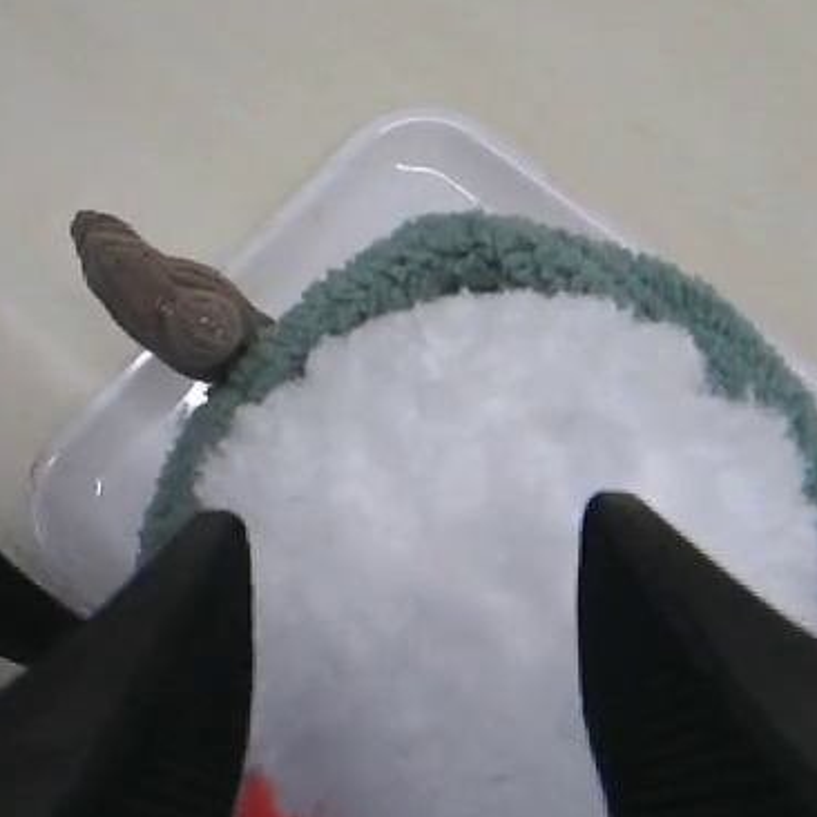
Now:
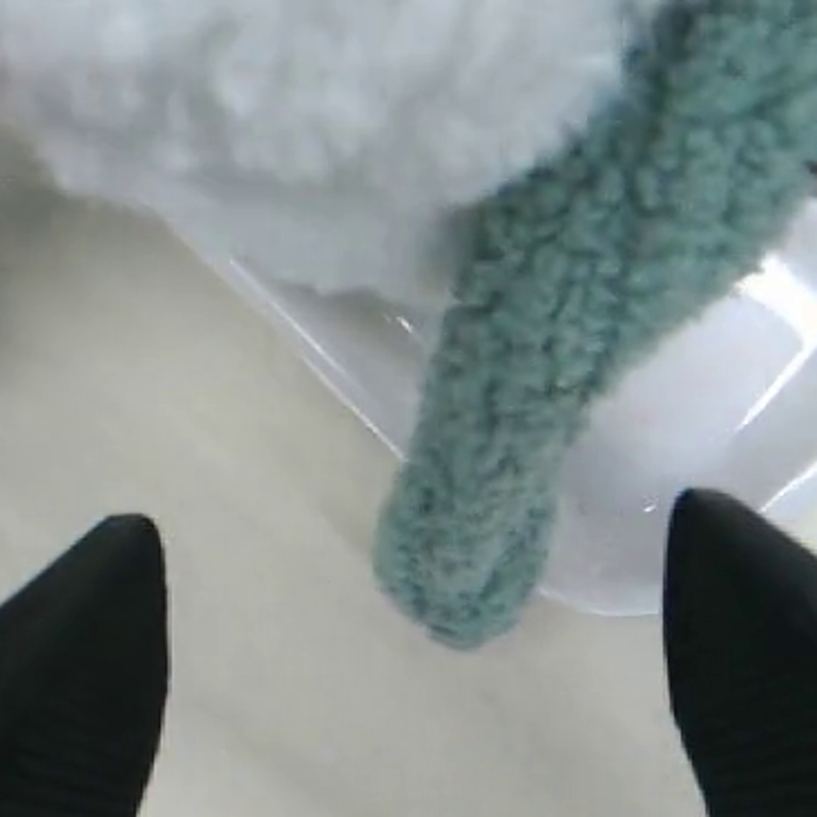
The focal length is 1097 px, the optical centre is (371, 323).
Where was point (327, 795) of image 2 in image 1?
out of view
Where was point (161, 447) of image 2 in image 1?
out of view
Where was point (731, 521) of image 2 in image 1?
on the gripper
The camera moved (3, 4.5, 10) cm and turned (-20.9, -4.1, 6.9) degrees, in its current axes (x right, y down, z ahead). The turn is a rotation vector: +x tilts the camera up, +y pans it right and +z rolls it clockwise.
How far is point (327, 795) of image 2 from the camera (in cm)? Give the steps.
Same point in image 1: out of view, so can't triangulate
Estimated depth ≈ 24.7 cm
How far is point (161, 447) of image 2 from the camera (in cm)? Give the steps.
Same point in image 1: out of view, so can't triangulate
Estimated depth ≈ 25.2 cm
